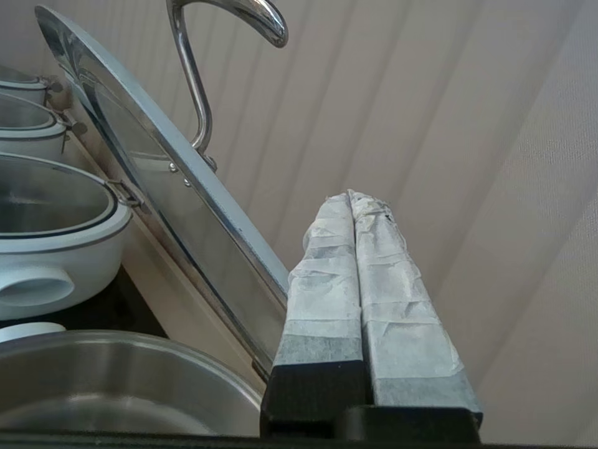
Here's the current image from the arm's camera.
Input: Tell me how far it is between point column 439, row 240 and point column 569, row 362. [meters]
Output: 0.135
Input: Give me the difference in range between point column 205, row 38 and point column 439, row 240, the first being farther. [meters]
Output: 0.280
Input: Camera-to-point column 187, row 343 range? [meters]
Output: 0.581
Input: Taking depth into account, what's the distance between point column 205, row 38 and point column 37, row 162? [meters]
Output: 0.377
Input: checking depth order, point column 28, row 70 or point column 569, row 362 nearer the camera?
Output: point column 569, row 362
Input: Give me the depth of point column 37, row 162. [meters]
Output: 0.720
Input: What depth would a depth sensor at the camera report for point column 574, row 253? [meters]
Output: 0.271
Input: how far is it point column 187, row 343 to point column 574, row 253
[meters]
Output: 0.499
